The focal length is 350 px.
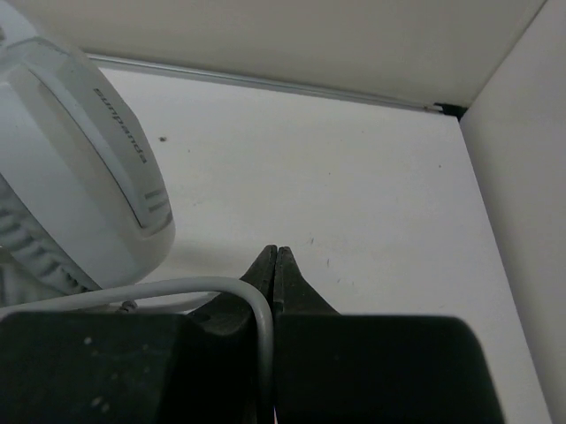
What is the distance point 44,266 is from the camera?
14.2 cm

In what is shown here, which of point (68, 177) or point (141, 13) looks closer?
point (68, 177)

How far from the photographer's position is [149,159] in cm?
17.2

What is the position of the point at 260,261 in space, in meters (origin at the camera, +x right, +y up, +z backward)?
(-0.011, -0.018, -0.124)

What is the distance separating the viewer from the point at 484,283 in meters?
0.493

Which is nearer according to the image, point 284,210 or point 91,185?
point 91,185

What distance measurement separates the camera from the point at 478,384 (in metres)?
0.029

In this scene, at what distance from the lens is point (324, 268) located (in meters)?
0.467

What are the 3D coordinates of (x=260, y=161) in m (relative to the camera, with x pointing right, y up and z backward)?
(-0.047, 0.075, -0.543)

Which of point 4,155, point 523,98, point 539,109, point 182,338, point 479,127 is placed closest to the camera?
point 182,338

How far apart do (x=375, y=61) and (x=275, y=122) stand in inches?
8.60

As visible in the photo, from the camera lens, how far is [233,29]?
58.6 cm

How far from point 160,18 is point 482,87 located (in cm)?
59.5

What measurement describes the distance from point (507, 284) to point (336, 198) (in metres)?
0.277

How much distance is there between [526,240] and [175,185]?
515 millimetres

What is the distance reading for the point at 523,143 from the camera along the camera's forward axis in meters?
0.531

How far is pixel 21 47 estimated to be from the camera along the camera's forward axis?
142 millimetres
